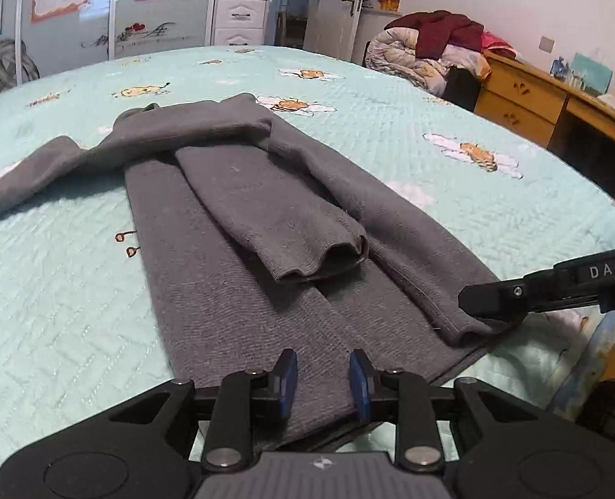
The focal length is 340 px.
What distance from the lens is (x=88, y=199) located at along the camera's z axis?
0.877ft

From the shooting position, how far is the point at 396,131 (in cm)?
50.8

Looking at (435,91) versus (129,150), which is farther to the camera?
(435,91)

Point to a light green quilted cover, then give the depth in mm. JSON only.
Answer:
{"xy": [419, 106], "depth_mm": 711}

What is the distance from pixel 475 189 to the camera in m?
0.375

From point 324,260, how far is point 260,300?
0.047 metres

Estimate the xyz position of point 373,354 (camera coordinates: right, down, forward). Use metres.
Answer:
(0.030, 0.048, 0.148)

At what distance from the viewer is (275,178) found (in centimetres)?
28.2

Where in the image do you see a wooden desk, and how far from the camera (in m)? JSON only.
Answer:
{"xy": [555, 101], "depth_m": 0.977}

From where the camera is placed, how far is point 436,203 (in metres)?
0.326

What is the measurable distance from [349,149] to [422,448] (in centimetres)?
39.2

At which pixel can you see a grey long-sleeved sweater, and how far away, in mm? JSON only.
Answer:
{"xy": [237, 251], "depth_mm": 209}

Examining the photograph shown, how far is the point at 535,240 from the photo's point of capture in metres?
0.303

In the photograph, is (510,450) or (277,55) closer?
(510,450)

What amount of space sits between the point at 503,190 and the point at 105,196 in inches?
18.24

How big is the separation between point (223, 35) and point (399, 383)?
248.8 cm

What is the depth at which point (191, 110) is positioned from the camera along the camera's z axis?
37.6 cm

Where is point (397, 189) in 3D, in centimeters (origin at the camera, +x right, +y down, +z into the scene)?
(9.1, -6.3, 33.8)

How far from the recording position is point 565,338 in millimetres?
197

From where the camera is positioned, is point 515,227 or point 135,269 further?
point 515,227
